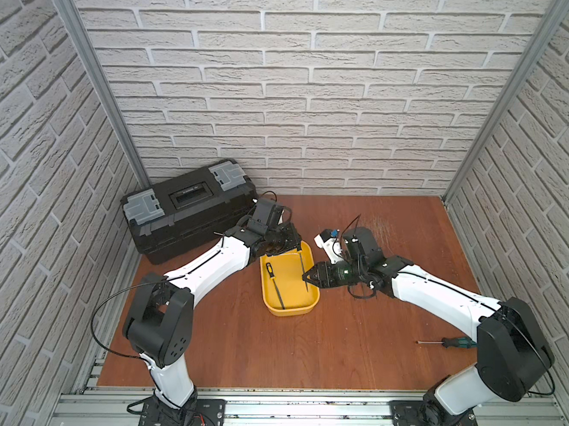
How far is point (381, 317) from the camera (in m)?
0.924
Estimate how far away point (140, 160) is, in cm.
113.2
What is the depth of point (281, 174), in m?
1.195
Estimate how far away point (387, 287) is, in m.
0.630
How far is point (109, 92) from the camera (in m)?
0.928
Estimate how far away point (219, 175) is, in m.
1.049
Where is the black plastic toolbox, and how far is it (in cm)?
(165, 221), 92.9 cm
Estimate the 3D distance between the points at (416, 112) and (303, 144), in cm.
37.8
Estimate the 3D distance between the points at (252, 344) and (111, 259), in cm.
53.0
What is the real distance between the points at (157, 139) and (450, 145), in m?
1.023
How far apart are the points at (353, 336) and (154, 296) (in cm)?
58.7
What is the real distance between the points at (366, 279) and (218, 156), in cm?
73.2
